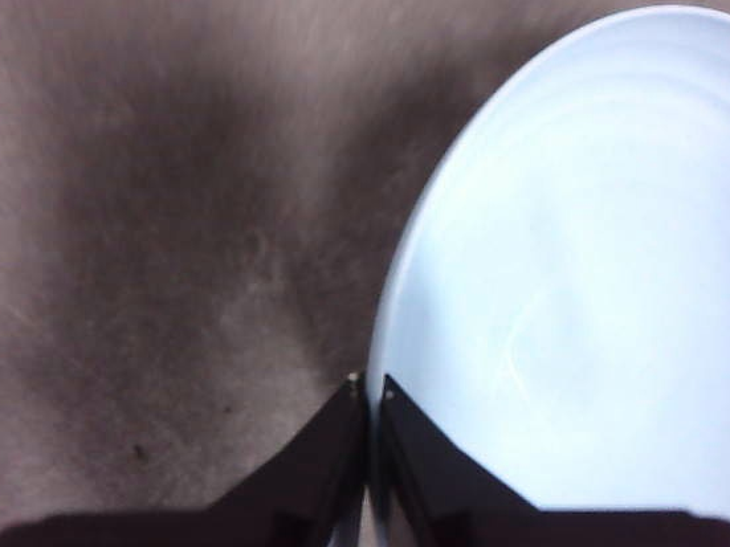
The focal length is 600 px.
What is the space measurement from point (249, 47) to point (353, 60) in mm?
38

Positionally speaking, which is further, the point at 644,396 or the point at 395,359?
the point at 644,396

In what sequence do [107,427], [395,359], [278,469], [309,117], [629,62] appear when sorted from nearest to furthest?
[278,469]
[395,359]
[629,62]
[107,427]
[309,117]

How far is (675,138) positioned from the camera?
18.2cm

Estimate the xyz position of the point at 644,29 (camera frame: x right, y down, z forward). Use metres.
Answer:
(0.075, -0.065, 0.161)

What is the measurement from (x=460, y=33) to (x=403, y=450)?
0.190 metres

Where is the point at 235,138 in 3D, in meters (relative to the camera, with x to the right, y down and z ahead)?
(-0.046, -0.048, 0.214)

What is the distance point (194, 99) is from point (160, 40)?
0.97 inches

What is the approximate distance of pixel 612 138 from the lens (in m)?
0.174

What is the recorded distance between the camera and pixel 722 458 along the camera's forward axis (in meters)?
0.194

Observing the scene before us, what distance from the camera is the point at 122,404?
0.633 feet

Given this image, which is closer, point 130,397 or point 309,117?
point 130,397

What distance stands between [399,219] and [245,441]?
0.093 m

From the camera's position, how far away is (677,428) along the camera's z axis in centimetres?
18.9

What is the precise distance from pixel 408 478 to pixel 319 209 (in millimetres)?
138

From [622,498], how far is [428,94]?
6.04 inches

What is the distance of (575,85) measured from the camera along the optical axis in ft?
0.537

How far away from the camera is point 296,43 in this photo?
224mm

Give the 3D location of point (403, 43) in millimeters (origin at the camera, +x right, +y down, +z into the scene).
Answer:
(15, -89, 231)

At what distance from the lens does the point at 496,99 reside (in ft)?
0.480

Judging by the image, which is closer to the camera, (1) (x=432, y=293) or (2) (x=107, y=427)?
(1) (x=432, y=293)

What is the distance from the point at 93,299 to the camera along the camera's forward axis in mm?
197

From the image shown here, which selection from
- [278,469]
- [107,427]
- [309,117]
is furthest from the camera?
[309,117]
